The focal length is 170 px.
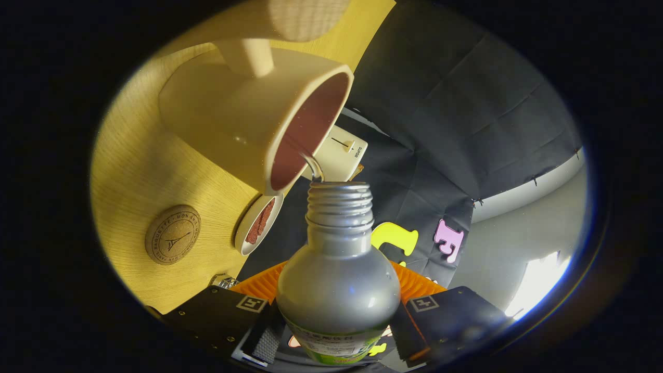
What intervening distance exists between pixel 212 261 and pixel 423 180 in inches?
44.77

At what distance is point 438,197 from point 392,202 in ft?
1.421

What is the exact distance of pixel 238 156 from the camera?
2.16 inches

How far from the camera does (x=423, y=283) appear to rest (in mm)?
80

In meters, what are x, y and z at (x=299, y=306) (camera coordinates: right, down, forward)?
(-0.016, 0.066, 0.061)

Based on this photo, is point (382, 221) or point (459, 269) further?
point (459, 269)

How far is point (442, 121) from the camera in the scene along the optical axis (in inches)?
31.88

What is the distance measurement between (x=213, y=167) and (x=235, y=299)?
0.574ft

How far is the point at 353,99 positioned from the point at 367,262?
1.041 meters

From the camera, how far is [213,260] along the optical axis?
9.92 inches

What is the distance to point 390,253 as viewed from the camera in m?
0.759

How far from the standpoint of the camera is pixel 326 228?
7.4 cm

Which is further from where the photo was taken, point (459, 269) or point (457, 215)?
point (459, 269)

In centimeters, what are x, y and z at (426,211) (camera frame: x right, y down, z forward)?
(57.9, 17.4, 91.7)

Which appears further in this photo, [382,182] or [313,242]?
[382,182]

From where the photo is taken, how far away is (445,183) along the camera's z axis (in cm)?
106.4

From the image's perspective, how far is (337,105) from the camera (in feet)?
0.338

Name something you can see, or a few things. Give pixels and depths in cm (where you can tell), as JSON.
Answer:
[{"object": "bottle", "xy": [338, 280], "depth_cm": 6.5}, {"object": "small white dish", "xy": [259, 223]}, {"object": "wood-grain desk", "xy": [139, 171]}, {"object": "slider", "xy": [342, 152], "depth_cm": 43.6}, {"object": "round cork coaster", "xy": [172, 234]}, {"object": "cup", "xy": [248, 124], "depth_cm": 4.6}]
